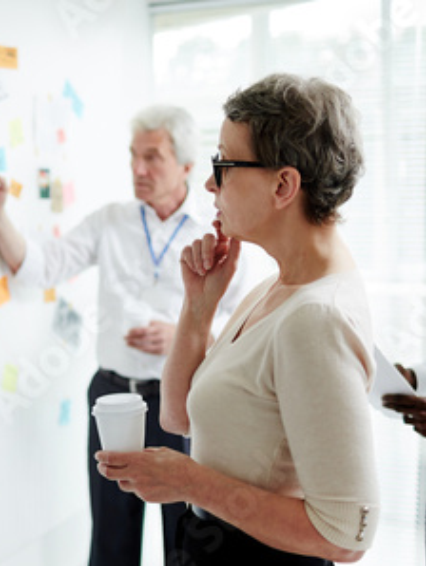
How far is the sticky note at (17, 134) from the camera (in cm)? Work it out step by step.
Edge pixels: (15, 118), (17, 146)
True span: about 10.0 cm
Span in the image = sqrt((17 - 15)^2 + (146 - 118)^2) = 28 px
Focal length: about 730 px
Distance = focal length * true span / span in the image = 730 * 10.0 / 28 = 260.7 cm
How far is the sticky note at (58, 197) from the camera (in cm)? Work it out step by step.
Edge pixels: (57, 178), (58, 213)
True span: about 13.9 cm
Span in the image = sqrt((58 - 57)^2 + (213 - 178)^2) = 35 px
Distance = focal length * true span / span in the image = 730 * 13.9 / 35 = 289.9 cm
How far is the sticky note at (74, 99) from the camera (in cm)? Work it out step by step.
Edge pixels: (63, 83), (83, 115)
True span: about 15.1 cm
Span in the image = sqrt((83 - 63)^2 + (115 - 83)^2) = 38 px
Distance = focal length * true span / span in the image = 730 * 15.1 / 38 = 290.1 cm
